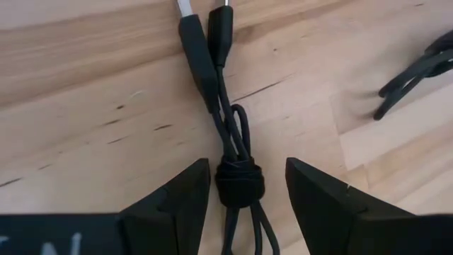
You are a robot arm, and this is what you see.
**What's the planar correction from the current tool axis to the plug at [192, 37] in cm? Round it. Write numbers in words.**
Left: two centimetres, then up: six centimetres.

